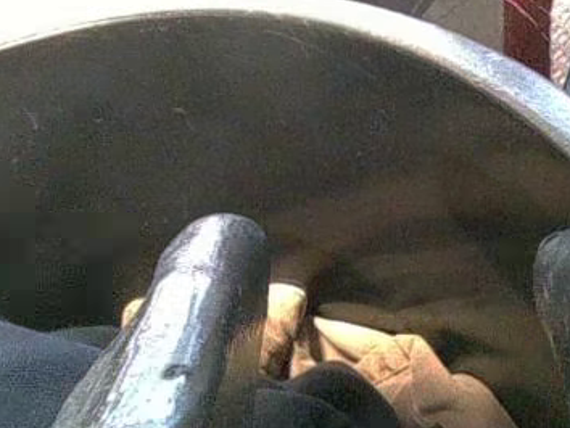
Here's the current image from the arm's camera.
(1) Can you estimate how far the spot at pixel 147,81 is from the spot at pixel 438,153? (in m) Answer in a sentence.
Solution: The estimated distance from the spot at pixel 147,81 to the spot at pixel 438,153 is 0.086 m.
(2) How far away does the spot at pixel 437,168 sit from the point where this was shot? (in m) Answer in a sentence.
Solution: The spot at pixel 437,168 appears at a camera distance of 0.158 m.
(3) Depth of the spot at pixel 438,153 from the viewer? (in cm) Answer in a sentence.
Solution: The spot at pixel 438,153 sits 15.4 cm from the camera.
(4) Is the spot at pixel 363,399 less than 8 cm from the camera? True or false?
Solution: False
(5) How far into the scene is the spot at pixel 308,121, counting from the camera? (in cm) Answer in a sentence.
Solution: In this image, the depth of the spot at pixel 308,121 is roughly 18.1 cm.
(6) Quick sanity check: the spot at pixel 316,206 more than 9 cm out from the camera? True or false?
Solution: True
